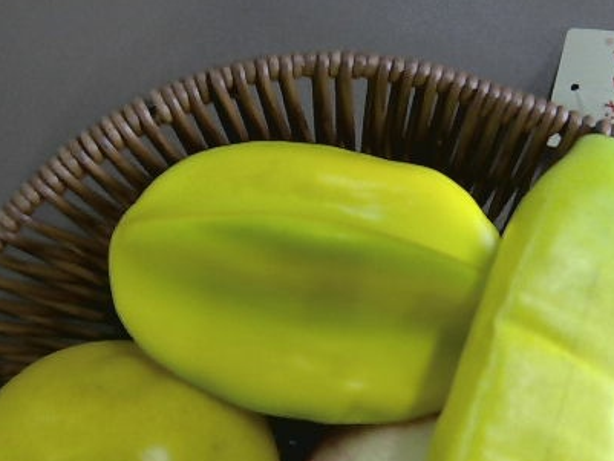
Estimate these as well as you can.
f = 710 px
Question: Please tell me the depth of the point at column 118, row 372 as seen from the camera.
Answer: 17 centimetres.

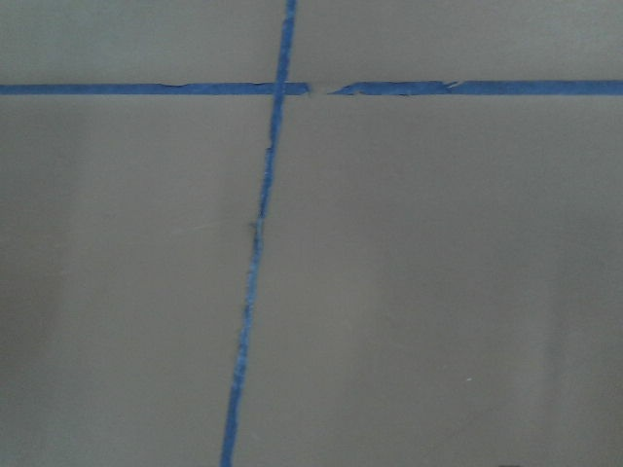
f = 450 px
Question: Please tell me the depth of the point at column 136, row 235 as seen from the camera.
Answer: 38 centimetres.

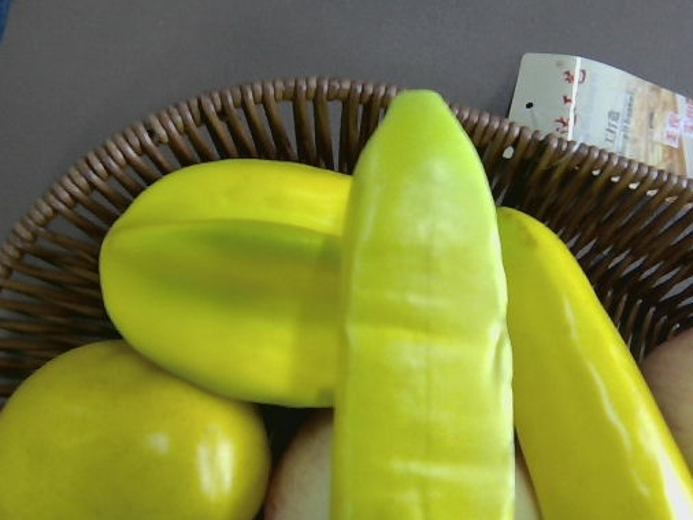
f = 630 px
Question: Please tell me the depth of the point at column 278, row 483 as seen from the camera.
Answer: 17 centimetres.

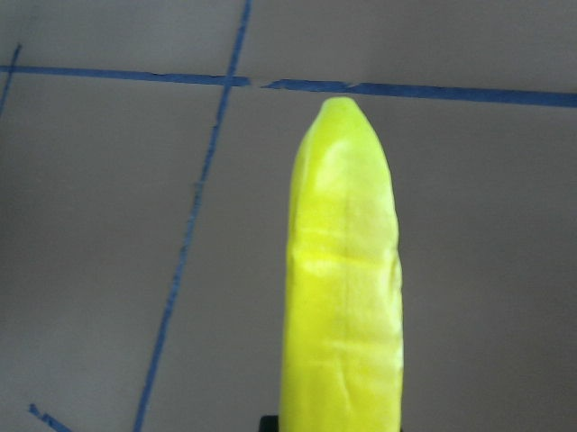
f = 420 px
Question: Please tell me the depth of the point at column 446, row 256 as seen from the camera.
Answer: 30 centimetres.

